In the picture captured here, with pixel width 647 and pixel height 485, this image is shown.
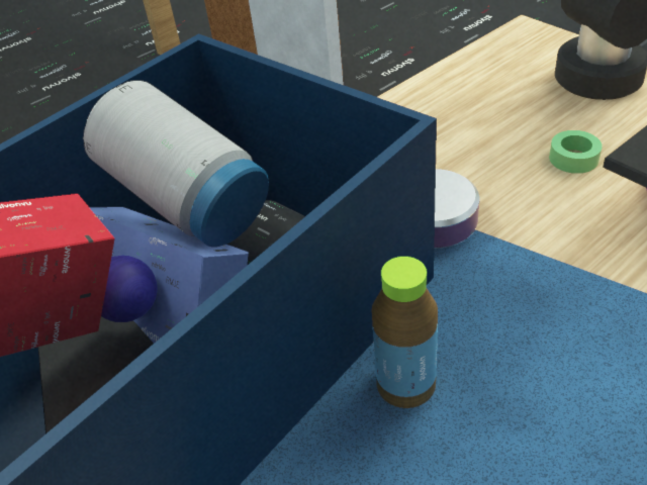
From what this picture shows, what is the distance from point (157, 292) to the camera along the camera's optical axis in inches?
20.51

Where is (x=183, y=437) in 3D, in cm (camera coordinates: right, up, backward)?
(-8.4, -11.7, -42.9)

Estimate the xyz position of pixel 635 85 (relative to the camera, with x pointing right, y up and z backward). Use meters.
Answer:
(0.363, 0.183, -0.816)

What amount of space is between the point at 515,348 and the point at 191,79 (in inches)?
14.78

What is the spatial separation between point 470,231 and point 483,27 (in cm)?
194.1

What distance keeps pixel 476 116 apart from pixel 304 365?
1.423ft

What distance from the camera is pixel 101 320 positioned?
549 millimetres

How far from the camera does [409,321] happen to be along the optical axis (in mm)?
478

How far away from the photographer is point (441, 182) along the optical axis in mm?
680

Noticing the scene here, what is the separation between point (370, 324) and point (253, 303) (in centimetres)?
16.5

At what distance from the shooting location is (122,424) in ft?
1.250

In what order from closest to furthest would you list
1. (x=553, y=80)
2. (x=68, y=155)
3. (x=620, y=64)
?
1. (x=68, y=155)
2. (x=620, y=64)
3. (x=553, y=80)

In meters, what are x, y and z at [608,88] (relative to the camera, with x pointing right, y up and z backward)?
(0.328, 0.178, -0.810)

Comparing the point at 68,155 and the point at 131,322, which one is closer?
the point at 131,322

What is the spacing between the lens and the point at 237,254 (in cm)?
49.9

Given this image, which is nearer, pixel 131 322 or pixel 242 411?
pixel 242 411

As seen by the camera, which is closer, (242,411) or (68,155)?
(242,411)

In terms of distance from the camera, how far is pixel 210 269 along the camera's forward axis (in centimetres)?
48.6

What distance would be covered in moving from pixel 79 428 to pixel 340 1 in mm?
2520

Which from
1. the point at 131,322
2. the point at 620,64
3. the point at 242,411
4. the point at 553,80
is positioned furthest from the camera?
the point at 553,80

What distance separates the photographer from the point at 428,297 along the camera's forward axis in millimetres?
483

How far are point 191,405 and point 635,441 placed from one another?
1.034 ft

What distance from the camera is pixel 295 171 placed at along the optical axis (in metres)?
0.667
